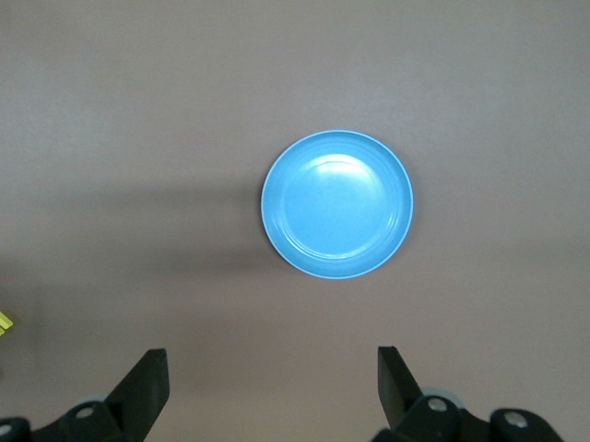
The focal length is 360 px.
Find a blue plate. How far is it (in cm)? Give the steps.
Location: (336, 204)
Edge pixels: (261, 204), (412, 204)
Apparent size = 412 − 261 = 151 px
Physical size ≈ 19.7 cm
Distance = focal length × physical size ÷ apparent size = 360 × 19.7 ÷ 151 = 47.0 cm
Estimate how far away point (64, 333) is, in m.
0.543
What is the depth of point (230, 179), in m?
0.487
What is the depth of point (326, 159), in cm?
46.9
